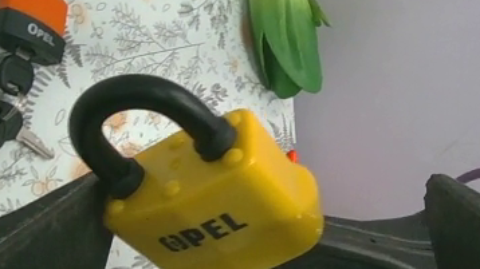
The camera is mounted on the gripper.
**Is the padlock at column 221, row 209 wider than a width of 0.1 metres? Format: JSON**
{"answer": false}

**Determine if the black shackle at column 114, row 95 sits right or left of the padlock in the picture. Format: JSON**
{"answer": "left"}

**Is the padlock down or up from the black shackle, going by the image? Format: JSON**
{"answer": "down"}

